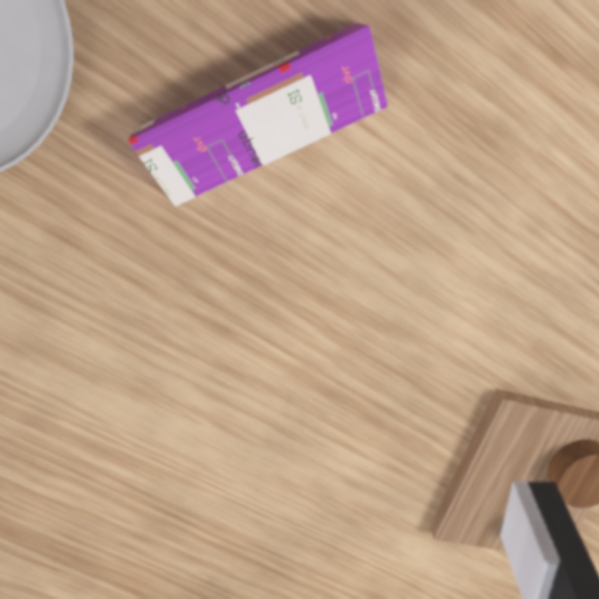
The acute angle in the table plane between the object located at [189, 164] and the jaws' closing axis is 24 deg.
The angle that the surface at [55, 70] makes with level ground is 21 deg.
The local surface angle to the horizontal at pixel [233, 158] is 33 deg.
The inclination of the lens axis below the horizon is 65 deg.
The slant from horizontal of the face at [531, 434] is 0 deg.
